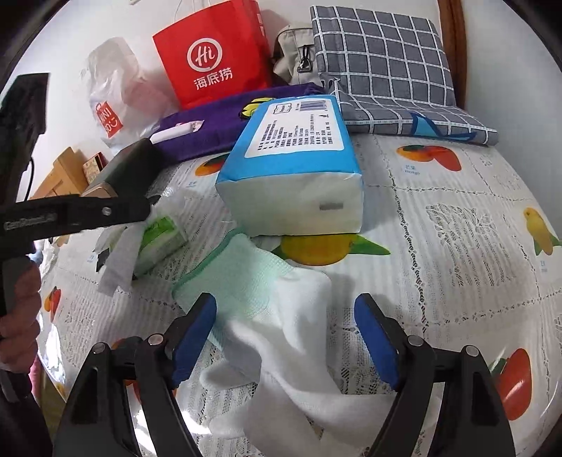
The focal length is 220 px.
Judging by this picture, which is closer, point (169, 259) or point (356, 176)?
point (356, 176)

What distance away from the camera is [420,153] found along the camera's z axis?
0.20 metres

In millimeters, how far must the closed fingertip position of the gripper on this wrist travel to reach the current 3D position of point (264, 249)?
42

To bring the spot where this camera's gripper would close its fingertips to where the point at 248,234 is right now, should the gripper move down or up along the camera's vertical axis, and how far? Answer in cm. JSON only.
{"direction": "up", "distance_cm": 4.0}

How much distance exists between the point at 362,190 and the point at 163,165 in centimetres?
30.7

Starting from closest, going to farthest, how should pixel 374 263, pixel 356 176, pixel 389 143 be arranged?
pixel 356 176, pixel 374 263, pixel 389 143

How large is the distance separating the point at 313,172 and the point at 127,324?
18.0cm

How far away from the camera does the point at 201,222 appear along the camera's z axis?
190mm

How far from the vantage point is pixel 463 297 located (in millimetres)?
99

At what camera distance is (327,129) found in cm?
13.8

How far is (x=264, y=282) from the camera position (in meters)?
0.13

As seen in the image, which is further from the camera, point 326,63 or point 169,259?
point 326,63

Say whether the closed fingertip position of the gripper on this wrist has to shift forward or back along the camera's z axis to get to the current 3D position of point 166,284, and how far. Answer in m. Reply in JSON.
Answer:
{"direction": "forward", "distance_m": 0.021}

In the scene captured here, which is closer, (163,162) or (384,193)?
(384,193)

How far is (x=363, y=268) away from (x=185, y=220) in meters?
0.17

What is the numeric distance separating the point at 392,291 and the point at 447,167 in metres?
0.17

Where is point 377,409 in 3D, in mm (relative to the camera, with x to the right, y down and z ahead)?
(43, 81, 72)

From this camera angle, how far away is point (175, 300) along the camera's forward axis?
0.14m

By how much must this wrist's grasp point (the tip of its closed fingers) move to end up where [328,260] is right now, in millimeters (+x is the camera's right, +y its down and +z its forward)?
(27, -23, 10)

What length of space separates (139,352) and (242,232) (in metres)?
0.11

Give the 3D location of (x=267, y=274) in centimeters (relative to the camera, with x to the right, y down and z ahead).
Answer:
(-1.1, 2.2, 13.0)

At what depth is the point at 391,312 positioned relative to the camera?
108mm

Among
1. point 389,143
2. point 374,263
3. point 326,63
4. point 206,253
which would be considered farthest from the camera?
point 326,63

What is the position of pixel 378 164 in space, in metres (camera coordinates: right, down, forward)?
(0.093, -0.074, 0.194)

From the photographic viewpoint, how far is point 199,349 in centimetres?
8.2

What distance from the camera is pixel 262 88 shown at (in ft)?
1.25

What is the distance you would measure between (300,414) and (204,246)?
14.0cm
